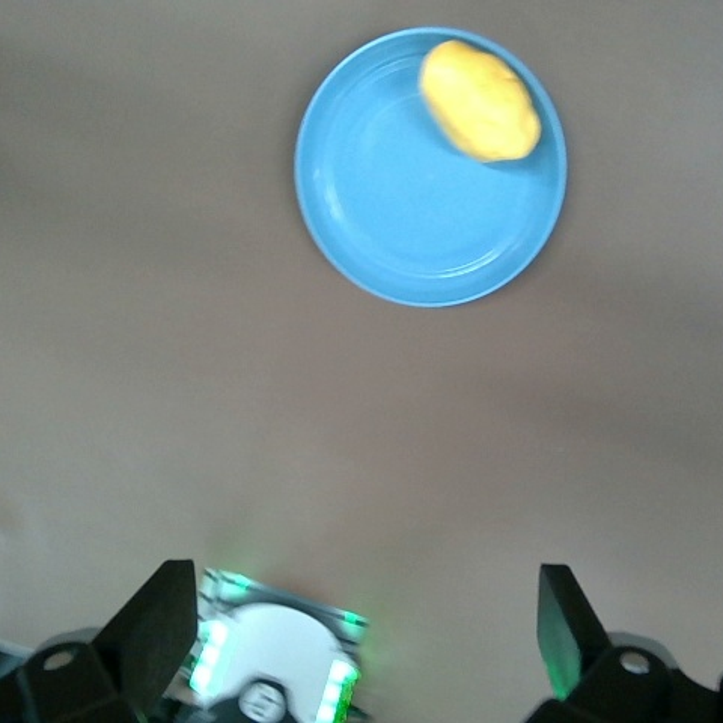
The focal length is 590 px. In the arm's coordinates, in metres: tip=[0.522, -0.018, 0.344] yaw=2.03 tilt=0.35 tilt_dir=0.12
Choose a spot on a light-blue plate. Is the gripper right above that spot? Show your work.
Light-blue plate: at (430, 226)
Going straight down, the gripper lands at: (443, 256)
Gap right in the picture ≈ -0.010 m
Gap up in the picture ≈ 0.024 m
Picture right, in the arm's axes = (cos(yaw), sin(yaw)) = (cos(2.03), sin(2.03)) = (-0.443, 0.896)
Picture up, in the arm's axes = (-sin(yaw), cos(yaw)) = (-0.896, -0.443)
Move = gap right × picture right + gap up × picture up = -0.010 × (-0.443, 0.896) + 0.024 × (-0.896, -0.443) = (-0.017, -0.020) m
Goal = tip + move = (0.522, -0.018) + (-0.017, -0.020) = (0.505, -0.038) m
Distance to move = √((-0.017)² + (-0.020)²) = 0.026 m
Lined up (within 0.02 m)? 0.026 ≥ 0.02, so no
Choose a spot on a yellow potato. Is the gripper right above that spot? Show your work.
Yellow potato: at (473, 94)
Going straight down, the gripper lands at: (443, 256)
Gap right in the picture ≈ 0.021 m
Gap up in the picture ≈ 0.121 m
Picture right, in the arm's axes = (cos(yaw), sin(yaw)) = (cos(2.03), sin(2.03)) = (-0.443, 0.896)
Picture up, in the arm's axes = (-sin(yaw), cos(yaw)) = (-0.896, -0.443)
Move = gap right × picture right + gap up × picture up = 0.021 × (-0.443, 0.896) + 0.121 × (-0.896, -0.443) = (-0.118, -0.035) m
Goal = tip + move = (0.522, -0.018) + (-0.118, -0.035) = (0.404, -0.053) m
Distance to move = √((-0.118)² + (-0.035)²) = 0.123 m
Lined up (within 0.02 m)? 0.123 ≥ 0.02, so no
